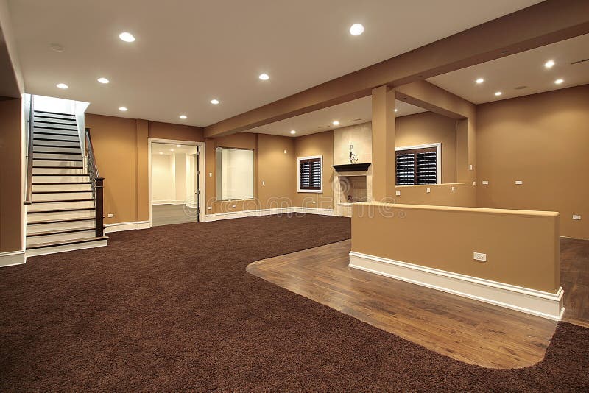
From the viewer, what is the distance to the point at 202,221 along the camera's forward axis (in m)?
8.59

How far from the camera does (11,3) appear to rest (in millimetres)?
2682

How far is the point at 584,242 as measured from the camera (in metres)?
5.16

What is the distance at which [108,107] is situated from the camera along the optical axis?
20.5 ft

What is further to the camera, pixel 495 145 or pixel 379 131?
pixel 495 145

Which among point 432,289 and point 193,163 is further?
point 193,163

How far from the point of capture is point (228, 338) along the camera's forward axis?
2.13 meters

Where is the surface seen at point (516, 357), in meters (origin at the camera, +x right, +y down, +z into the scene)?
(1.46, 1.05, 1.88)

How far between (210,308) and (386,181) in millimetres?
2740

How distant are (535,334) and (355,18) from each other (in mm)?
3200

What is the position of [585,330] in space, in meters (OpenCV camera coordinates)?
(2.23, 1.02, 2.19)

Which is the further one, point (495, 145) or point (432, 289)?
point (495, 145)

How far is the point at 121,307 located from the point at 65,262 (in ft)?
7.72

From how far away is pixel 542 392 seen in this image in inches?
60.9

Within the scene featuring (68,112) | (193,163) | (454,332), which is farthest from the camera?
(193,163)

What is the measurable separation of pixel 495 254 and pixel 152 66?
486 centimetres

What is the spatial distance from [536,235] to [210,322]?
2.89 meters

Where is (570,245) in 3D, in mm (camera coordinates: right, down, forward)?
(4747, 841, 4914)

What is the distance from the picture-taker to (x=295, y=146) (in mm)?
10828

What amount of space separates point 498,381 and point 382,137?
2979 millimetres

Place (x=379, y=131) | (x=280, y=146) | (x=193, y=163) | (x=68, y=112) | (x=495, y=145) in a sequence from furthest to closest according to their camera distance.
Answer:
(x=193, y=163), (x=280, y=146), (x=68, y=112), (x=495, y=145), (x=379, y=131)

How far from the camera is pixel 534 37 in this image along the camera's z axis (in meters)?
2.75

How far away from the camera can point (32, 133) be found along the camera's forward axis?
6.45 m
